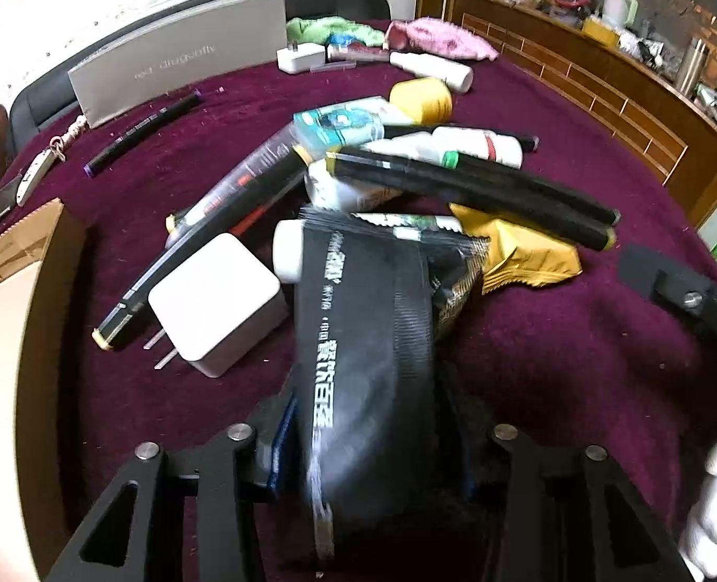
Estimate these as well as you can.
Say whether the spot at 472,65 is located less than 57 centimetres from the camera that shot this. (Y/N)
Y
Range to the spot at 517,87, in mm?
299
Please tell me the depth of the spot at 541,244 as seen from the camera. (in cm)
12.8
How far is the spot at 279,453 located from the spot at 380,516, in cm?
3.0
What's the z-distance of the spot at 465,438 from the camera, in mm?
72
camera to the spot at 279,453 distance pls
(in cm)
7.1
